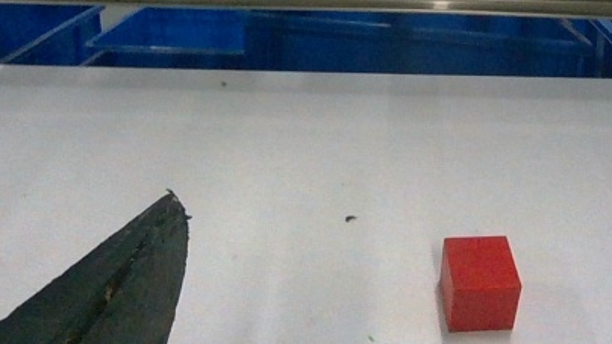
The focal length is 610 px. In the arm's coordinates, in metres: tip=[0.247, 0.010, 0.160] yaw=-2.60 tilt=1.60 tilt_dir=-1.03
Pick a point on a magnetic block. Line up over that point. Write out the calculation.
Magnetic block: at (479, 282)
Going straight down, the gripper lands: below the image
Offset right in the image ≈ 0.039 m
Offset up in the image ≈ 0.144 m
Image right, in the arm's axes = (cos(yaw), sin(yaw)) = (cos(-2.60), sin(-2.60)) = (-0.857, -0.516)
Image up, in the arm's axes = (-sin(yaw), cos(yaw)) = (0.516, -0.857)
Move = offset right × image right + offset up × image up = 0.039 × (-0.857, -0.516) + 0.144 × (0.516, -0.857) = (0.041, -0.144) m
Goal = tip + move = (0.247, 0.010) + (0.041, -0.144) = (0.288, -0.134) m
Length of the move = √(0.041² + (-0.144)²) = 0.150 m
Lined up before the move (within 0.02 m)? 0.150 ≥ 0.02, so no
